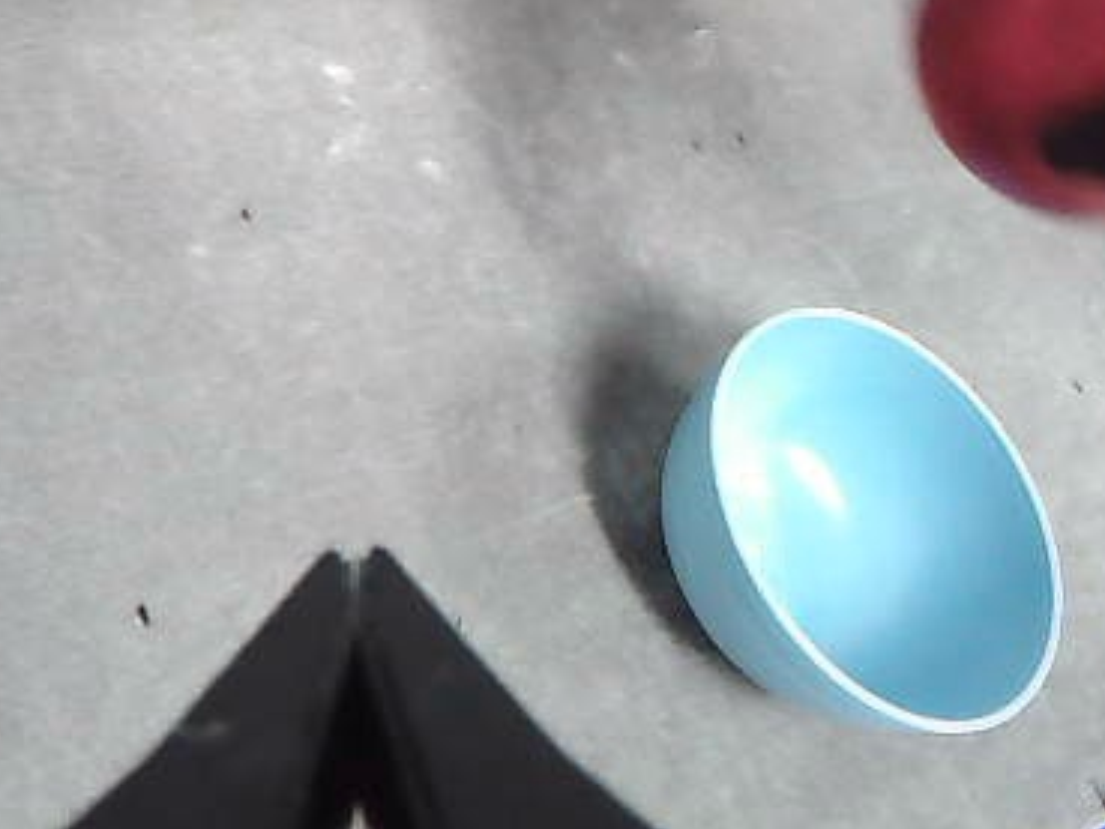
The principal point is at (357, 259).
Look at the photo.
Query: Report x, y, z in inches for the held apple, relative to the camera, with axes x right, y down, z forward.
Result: (4.8, -1.7, 9.0)
